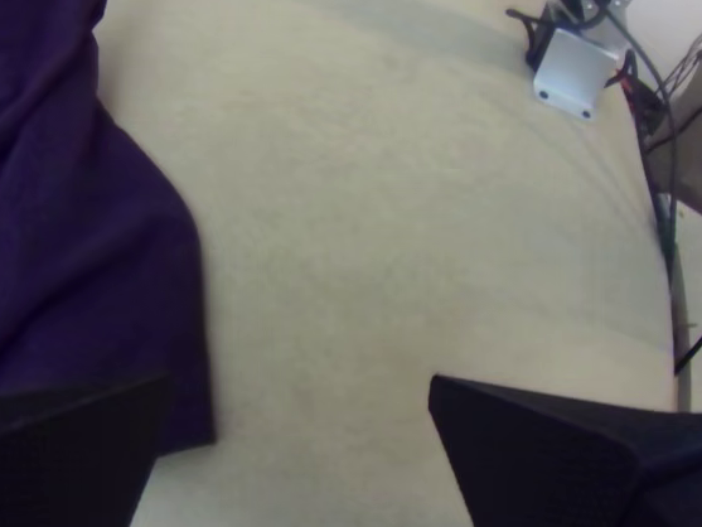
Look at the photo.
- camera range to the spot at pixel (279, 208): 0.220 meters
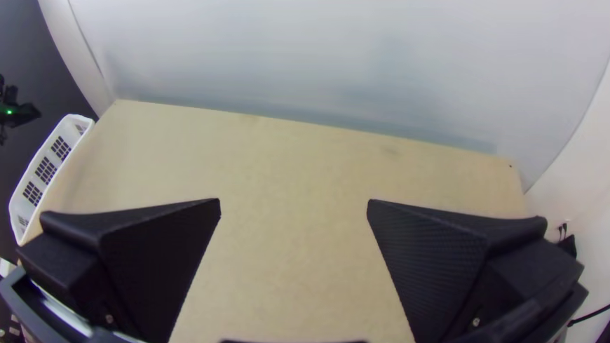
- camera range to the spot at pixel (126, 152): 0.489 meters
